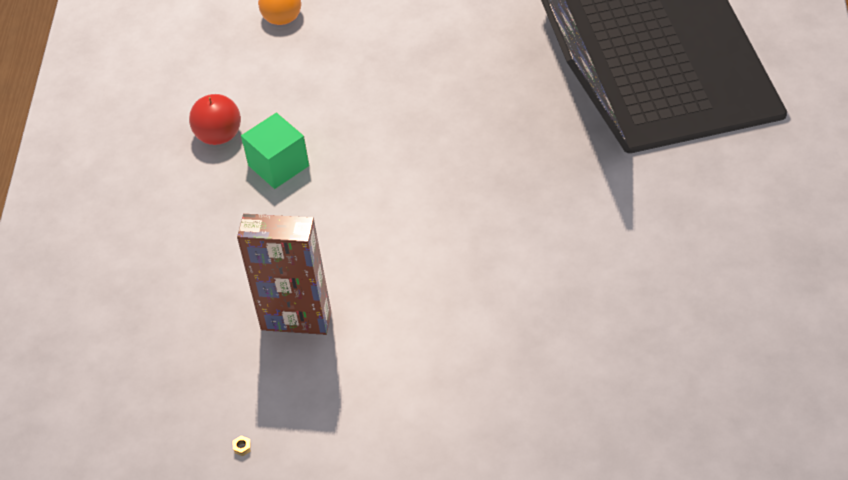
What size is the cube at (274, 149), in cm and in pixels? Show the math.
Real size ≈ 8.5 cm
Opposite edges: (258, 124), (293, 176)
Apparent size = √((293 - 258)² + (176 - 124)²) = 63 px
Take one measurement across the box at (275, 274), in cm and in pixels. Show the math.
Real size ≈ 9.3 cm
Opposite edges: (248, 280), (322, 266)
Apparent size = √((322 - 248)² + (280 - 266)²) = 75 px
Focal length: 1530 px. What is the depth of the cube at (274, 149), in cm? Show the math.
Depth = focal length · real size / apparent size = 1530 · 8.5 / 63 = 206.4 cm
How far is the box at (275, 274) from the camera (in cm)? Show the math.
Depth = focal length · real size / apparent size = 1530 · 9.3 / 75 = 189.7 cm
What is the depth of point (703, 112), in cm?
209.9
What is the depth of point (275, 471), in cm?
180.3
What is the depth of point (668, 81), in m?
2.138
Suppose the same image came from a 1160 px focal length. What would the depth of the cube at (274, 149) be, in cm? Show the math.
Depth = focal length · real size / apparent size = 1160 · 8.5 / 63 = 156.5 cm
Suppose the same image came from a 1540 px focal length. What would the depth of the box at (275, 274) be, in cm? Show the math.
Depth = focal length · real size / apparent size = 1540 · 9.3 / 75 = 191.0 cm
